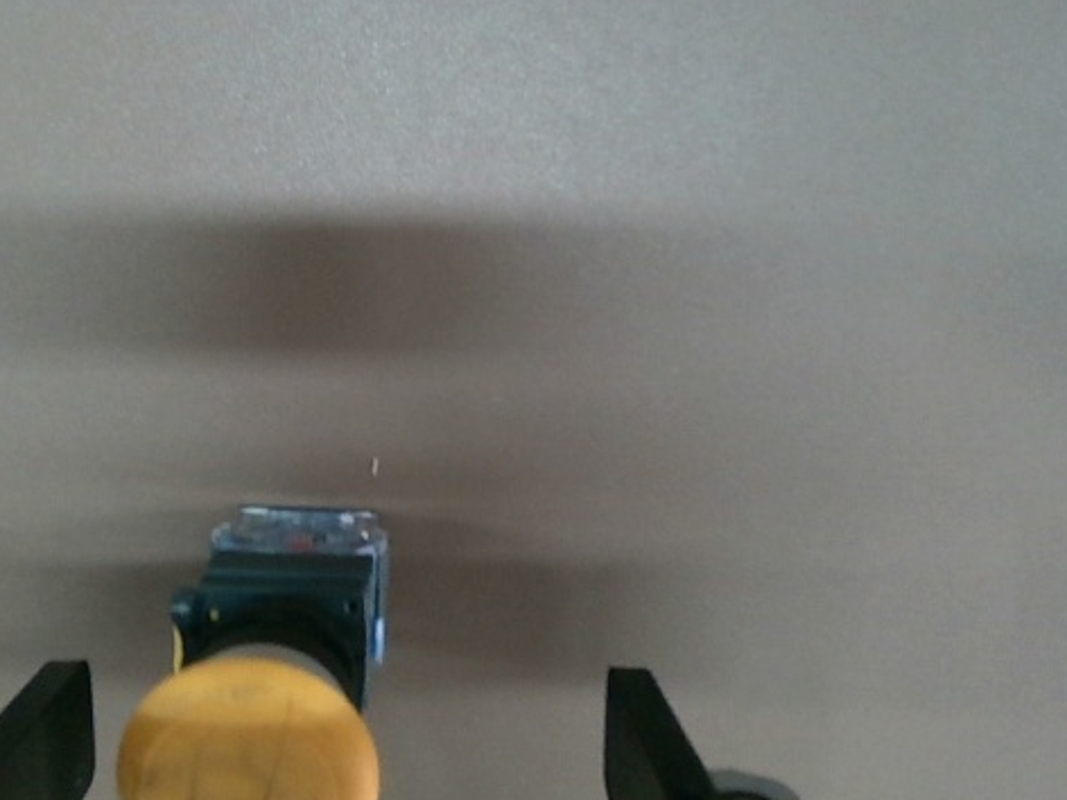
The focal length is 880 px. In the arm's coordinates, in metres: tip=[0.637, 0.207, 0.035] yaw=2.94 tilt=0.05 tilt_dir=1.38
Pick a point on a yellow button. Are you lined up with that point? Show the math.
Yellow button: pixel (245, 771)
Going straight down, the gripper lands at: (357, 690)
Gap right in the picture ~ -0.013 m
Gap up in the picture ~ 0.011 m (measured parallel to the ground, though from here the point appears below the landing spot)
Picture right, in the arm's axes = (cos(yaw), sin(yaw)) = (cos(2.94), sin(2.94)) = (-0.980, 0.200)
Picture up, in the arm's axes = (-sin(yaw), cos(yaw)) = (-0.200, -0.980)
Move = gap right * picture right + gap up * picture up = -0.013 * (-0.980, 0.200) + 0.011 * (-0.200, -0.980) = (0.011, -0.013) m
Target = tip + move = (0.637, 0.207) + (0.011, -0.013) = (0.648, 0.194) m
Distance to move = sqrt(0.011**2 + (-0.013)**2) = 0.017 m
Lined up (within 0.02 m)? 0.017 < 0.02, so yes
